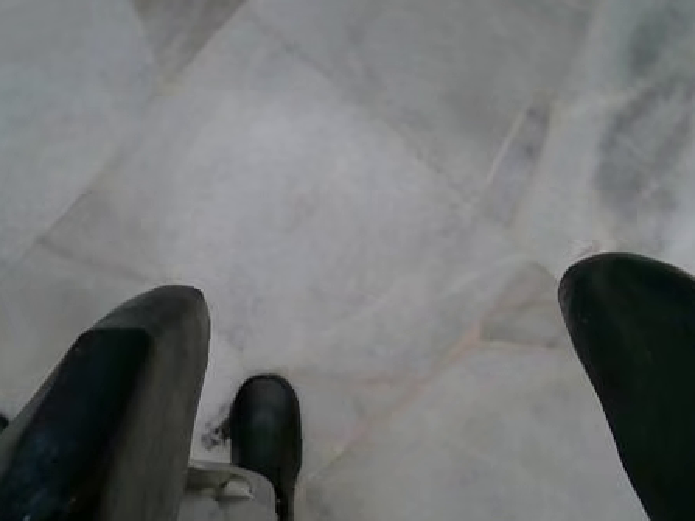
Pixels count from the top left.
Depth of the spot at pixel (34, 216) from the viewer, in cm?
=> 64.0
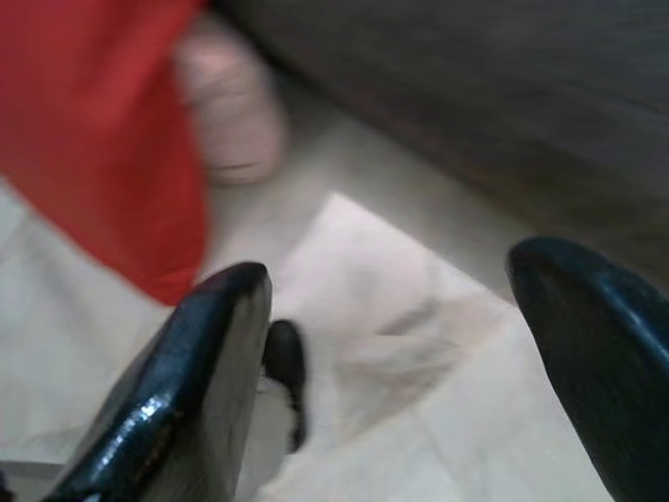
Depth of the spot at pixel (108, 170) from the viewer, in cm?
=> 37.9
